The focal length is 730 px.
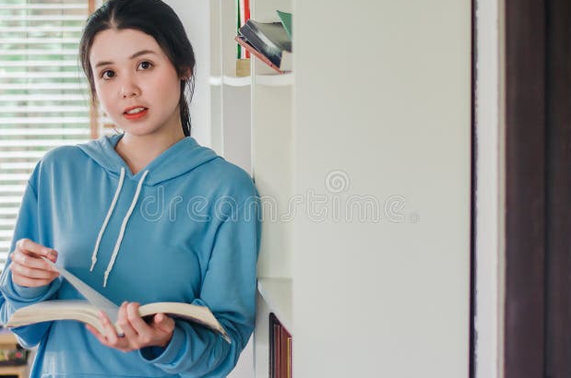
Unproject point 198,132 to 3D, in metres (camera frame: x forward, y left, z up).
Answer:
(2.59, 0.31, 0.20)

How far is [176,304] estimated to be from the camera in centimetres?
96

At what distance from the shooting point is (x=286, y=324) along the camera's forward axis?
1.05 meters

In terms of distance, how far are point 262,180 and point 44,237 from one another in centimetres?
38

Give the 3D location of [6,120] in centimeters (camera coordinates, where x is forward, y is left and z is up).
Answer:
(265, 101, 25)

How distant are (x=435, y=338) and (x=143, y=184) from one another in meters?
0.52

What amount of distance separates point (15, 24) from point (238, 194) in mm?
1838

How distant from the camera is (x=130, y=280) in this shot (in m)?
1.15

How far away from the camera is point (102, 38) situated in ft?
3.91

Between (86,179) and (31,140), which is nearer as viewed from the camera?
(86,179)

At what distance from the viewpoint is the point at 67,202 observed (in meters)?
1.19

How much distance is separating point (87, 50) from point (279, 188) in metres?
0.40

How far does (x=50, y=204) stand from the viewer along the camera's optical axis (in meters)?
1.22

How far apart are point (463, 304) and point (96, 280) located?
1.84 ft

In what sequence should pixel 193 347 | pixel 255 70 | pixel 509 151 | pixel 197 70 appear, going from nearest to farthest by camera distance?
pixel 509 151, pixel 193 347, pixel 255 70, pixel 197 70

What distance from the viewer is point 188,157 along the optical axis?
121 cm

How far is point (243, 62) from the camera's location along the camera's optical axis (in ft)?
4.97

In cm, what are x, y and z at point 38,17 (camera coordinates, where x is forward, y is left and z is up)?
(264, 89, 62)

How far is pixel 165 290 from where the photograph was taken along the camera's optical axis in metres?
1.14

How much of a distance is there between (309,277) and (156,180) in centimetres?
33

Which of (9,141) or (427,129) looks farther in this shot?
(9,141)

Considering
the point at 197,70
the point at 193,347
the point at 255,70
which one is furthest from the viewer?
the point at 197,70

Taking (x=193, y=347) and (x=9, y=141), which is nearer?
(x=193, y=347)
